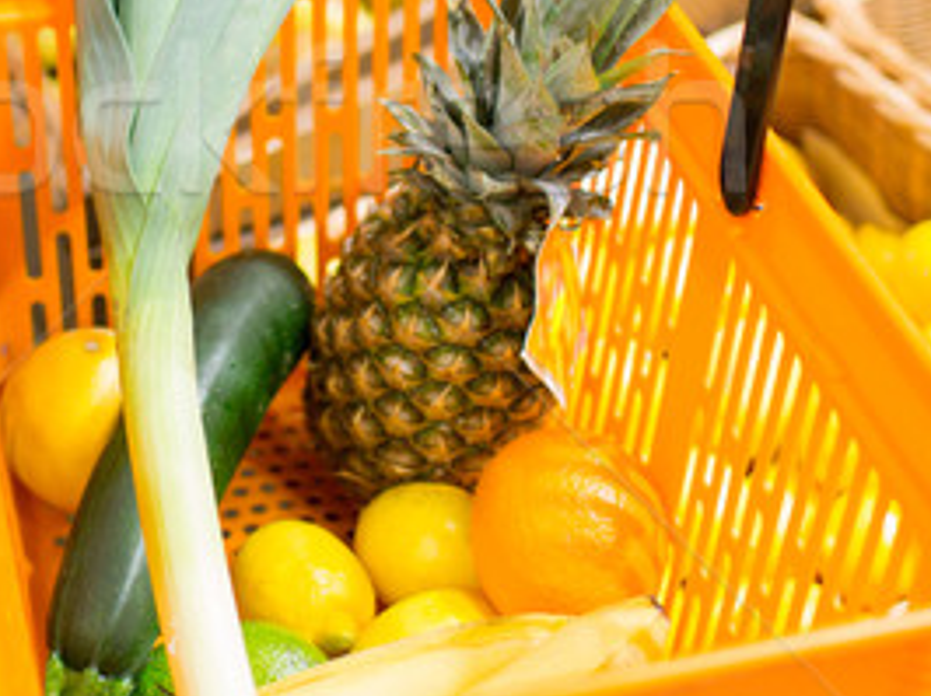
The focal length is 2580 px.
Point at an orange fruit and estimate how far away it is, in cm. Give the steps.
Position in the image: (565, 526)
Endpoints: (474, 505), (670, 547)
Size in the image = sqrt((670 - 474)^2 + (547 - 505)^2) = 200 px
Actual size: about 7.7 cm
Depth = focal length * actual size / size in the image = 2580 * 7.7 / 200 = 99.3 cm
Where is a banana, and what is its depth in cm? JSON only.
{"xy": [393, 676], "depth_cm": 91.1}
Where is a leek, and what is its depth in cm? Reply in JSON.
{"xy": [166, 166], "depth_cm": 96.7}
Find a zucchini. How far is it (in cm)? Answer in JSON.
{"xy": [106, 512], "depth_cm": 101.2}
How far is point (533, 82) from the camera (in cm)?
99.8
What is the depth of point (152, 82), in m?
0.982
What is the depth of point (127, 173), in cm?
97.6
